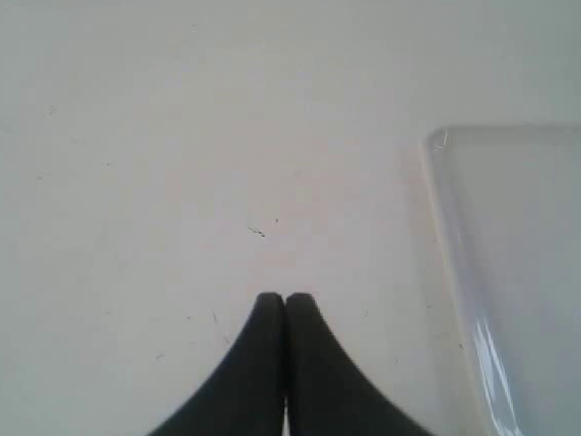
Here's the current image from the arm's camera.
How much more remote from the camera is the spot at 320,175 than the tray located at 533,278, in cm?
8.4
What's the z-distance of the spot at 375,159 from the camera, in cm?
37.4
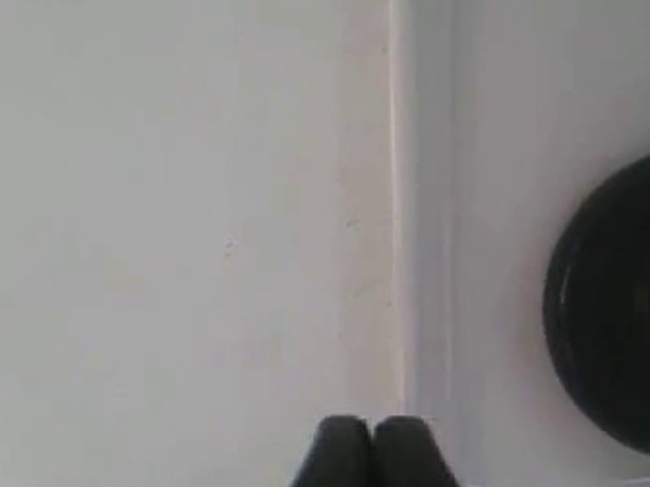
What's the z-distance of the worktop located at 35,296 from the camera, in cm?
26.2
